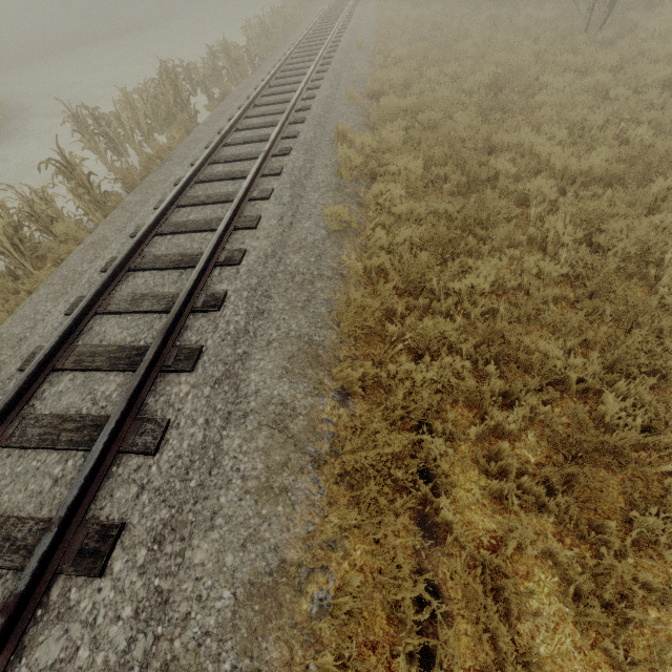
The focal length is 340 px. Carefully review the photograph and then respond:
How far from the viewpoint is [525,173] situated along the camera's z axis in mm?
6363

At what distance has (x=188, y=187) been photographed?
7207 mm

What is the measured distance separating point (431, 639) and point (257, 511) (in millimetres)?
1717

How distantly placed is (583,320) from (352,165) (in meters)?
4.99

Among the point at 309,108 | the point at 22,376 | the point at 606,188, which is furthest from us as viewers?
the point at 309,108

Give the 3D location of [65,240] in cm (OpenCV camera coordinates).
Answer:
(-594, -209, 738)

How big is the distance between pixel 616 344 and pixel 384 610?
373cm

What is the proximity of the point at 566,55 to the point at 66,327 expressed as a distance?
13980 millimetres

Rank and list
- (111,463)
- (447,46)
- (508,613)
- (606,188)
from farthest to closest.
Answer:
(447,46)
(606,188)
(111,463)
(508,613)

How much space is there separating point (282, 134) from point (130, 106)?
22.7 feet

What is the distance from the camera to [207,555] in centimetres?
285

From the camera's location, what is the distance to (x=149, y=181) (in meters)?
8.39

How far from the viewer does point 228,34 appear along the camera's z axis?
29.4 metres

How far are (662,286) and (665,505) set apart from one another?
2.96 meters

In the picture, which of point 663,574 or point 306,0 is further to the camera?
point 306,0

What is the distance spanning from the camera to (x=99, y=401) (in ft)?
12.8

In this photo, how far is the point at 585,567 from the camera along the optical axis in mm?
2873

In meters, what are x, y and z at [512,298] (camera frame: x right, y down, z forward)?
(2.32, -0.49, 4.41)

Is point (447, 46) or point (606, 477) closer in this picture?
point (606, 477)

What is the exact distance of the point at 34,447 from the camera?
141 inches

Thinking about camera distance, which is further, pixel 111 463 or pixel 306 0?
pixel 306 0

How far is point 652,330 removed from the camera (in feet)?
13.0

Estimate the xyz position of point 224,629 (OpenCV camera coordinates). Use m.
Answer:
(-0.84, 2.20, 2.52)
